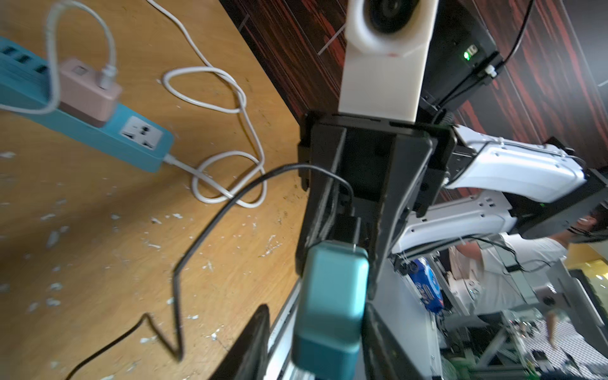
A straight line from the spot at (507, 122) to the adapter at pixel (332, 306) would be 71.2 cm long.
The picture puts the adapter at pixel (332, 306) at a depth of 8.0 cm.
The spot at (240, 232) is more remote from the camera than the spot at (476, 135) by 7.0 cm.
